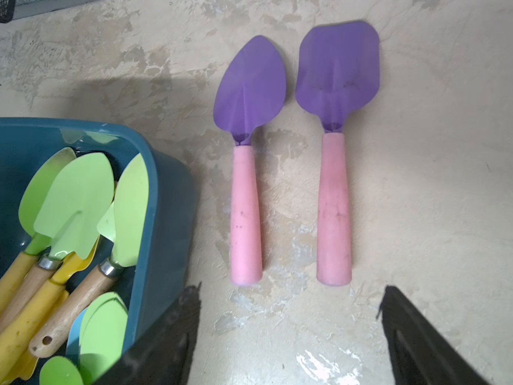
<question>After releasing the light green shovel at <132, 188>, which way in the camera image should the wrist move to get to the purple shovel at <251, 93>, left or right?
1) right 2) left</question>
<answer>1) right</answer>
<question>To keep a tool well away from the light green shovel at <132, 188>, on which side of the purple shovel at <251, 93> should it wait, left or right in the image?
1) right 2) left</question>
<answer>1) right</answer>
